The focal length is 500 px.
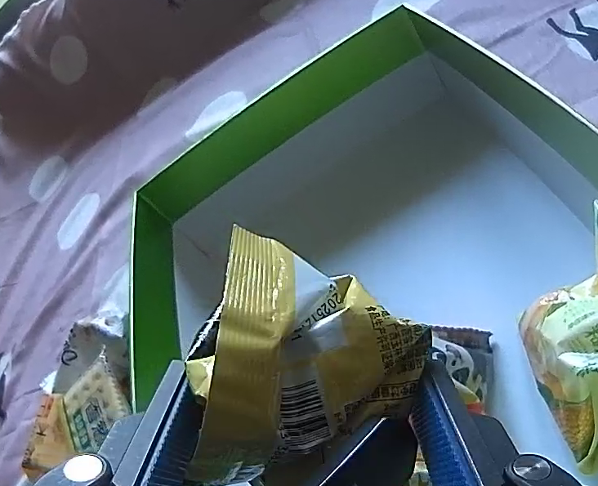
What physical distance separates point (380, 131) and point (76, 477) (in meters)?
0.27

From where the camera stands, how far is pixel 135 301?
22.8 cm

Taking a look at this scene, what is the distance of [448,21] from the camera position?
0.35 meters

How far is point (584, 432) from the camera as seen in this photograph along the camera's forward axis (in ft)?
0.43

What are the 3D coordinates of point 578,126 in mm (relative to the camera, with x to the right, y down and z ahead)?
(96, -40, 151)

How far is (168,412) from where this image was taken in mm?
95

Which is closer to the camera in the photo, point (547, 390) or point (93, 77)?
point (547, 390)

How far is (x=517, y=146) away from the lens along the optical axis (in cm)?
23.3

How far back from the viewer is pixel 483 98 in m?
0.24

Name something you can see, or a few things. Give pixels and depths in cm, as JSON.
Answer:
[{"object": "green box", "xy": [556, 108], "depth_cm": 16.0}, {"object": "crumpled yellow snack packet", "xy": [278, 336], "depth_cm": 10.2}]

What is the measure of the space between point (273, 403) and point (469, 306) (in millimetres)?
141

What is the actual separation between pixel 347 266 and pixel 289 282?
0.15 m

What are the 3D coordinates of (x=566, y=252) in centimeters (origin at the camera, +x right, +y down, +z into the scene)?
(11.7, 0.4, 19.9)

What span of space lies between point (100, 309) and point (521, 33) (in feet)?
1.26

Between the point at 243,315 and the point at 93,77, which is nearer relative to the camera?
the point at 243,315

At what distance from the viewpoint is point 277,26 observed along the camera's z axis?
0.51 metres

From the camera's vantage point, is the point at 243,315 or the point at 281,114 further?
the point at 281,114

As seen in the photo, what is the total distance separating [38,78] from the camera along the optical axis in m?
0.64
